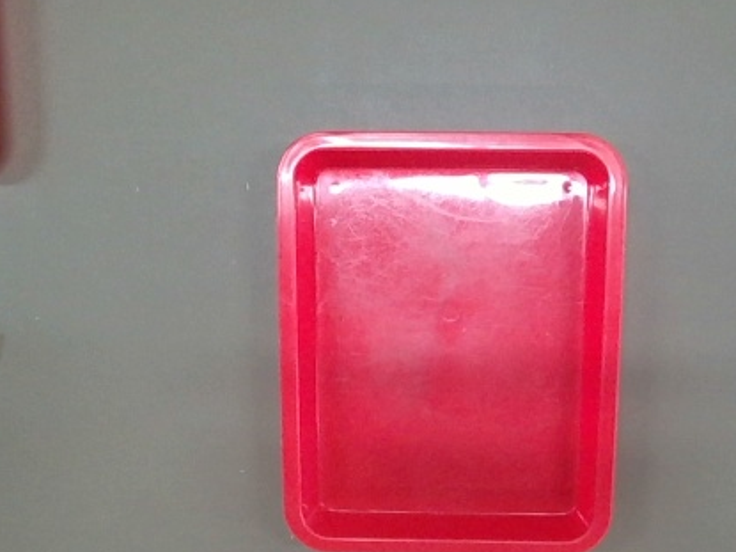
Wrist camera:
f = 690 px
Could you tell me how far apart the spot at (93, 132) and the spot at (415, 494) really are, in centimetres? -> 39.5 cm
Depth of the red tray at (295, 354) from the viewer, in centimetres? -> 54.3 cm
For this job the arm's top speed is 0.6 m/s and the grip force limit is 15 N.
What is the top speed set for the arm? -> The arm's top speed is 0.6 m/s.
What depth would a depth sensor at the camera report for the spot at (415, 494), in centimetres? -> 56.4 cm
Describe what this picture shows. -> An empty, shiny red tray with rounded corners rests on a plain grey surface, with a blurry reddish shape at the left edge.
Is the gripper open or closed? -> I can't tell, because the gripper's jaws can't be clearly seen in this photo.
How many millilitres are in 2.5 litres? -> 2500 millilitres
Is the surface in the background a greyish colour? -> Yes, the background surface is greyish.
